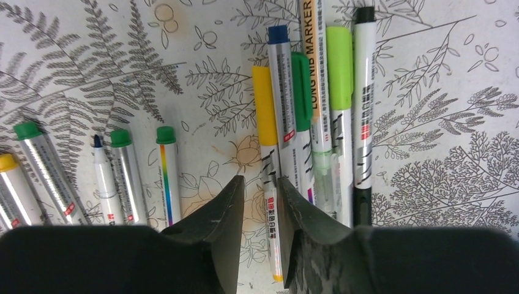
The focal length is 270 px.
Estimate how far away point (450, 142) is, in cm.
16.6
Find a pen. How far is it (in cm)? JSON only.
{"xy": [365, 29], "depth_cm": 13.0}
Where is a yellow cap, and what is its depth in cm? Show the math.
Location: (265, 116)
Endpoints: (261, 66), (268, 145)
Size in pixels = sqrt((268 - 261)**2 + (145 - 66)**2) = 79 px
Actual size ~ 4.1 cm
Distance from the camera = focal length * actual size / size in pixels = 270 * 4.1 / 79 = 14.0 cm
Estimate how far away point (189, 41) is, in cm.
13.3
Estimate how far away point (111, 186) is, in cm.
15.0
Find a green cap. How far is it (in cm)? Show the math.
Location: (302, 87)
Endpoints: (299, 53), (305, 130)
Size in pixels = sqrt((305 - 299)**2 + (130 - 53)**2) = 77 px
Actual size ~ 3.9 cm
Distance from the camera = focal length * actual size / size in pixels = 270 * 3.9 / 77 = 13.7 cm
